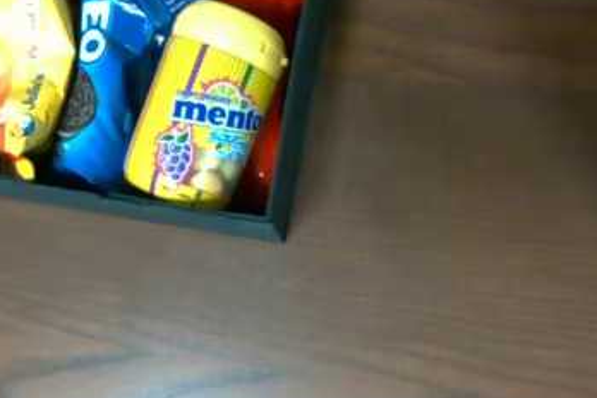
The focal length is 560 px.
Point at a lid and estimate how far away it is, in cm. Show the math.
Position in the image: (211, 21)
Endpoints: (181, 11), (284, 55)
Span in pixels = sqrt((284 - 181)^2 + (55 - 11)^2) = 112 px
Actual span ≈ 5.1 cm
Depth = focal length * actual span / span in pixels = 560 * 5.1 / 112 = 25.5 cm
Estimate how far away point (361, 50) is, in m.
0.329
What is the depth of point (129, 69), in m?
0.282
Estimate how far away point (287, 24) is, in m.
0.308
